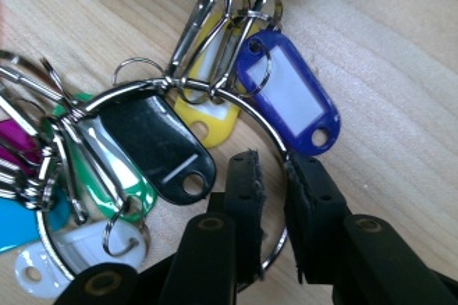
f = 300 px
Query: Determine whether the blue tag at pixel <287, 89> is narrower than 0.44 in. Reply YES or NO.
Result: NO
Query: How long does the blue tag at pixel <287, 89> measure from end to end (inches)? Digits only.
Result: 1.8
Query: What depth would a depth sensor at the camera report for the black tag at pixel <155, 149> (inches)? Digits only.
Result: 3.9
